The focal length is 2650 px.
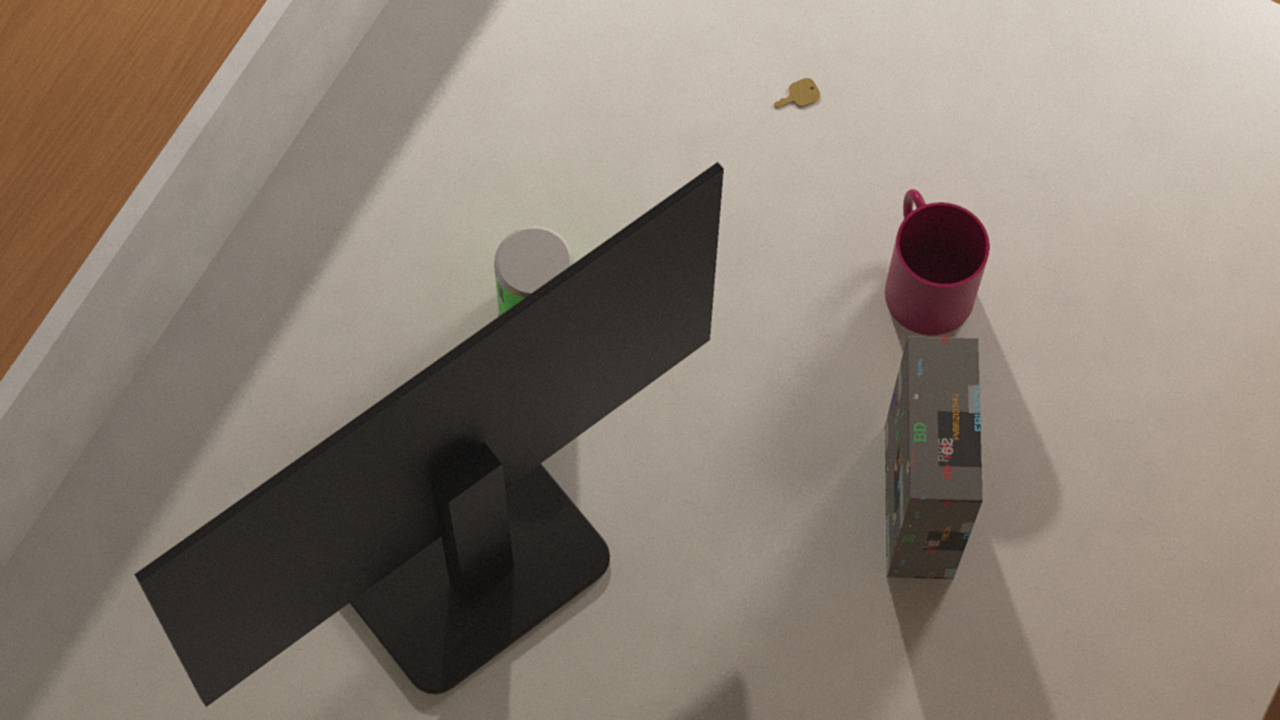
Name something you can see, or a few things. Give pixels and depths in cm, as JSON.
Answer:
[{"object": "box", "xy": [933, 457], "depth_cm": 226.2}, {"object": "mug", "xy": [935, 266], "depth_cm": 256.2}]

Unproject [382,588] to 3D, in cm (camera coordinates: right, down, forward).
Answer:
(-23.5, 20.9, 242.4)

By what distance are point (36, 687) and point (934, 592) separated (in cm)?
82.1

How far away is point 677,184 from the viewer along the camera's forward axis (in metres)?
2.599

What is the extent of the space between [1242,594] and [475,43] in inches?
36.30

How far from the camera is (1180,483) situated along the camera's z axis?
248.1 centimetres

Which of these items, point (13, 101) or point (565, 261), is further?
point (13, 101)

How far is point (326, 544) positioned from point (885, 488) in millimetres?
589

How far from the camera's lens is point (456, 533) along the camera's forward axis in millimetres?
2245

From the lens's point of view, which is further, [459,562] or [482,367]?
[459,562]

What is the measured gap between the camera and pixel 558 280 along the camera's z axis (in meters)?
2.035

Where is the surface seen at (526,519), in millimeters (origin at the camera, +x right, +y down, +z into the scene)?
(-105, 147, 2452)

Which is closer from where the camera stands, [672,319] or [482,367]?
[482,367]

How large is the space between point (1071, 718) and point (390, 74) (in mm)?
917

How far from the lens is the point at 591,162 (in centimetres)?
260.8

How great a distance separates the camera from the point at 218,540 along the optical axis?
1.977m

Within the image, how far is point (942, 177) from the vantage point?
8.544 feet

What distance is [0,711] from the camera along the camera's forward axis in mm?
2387
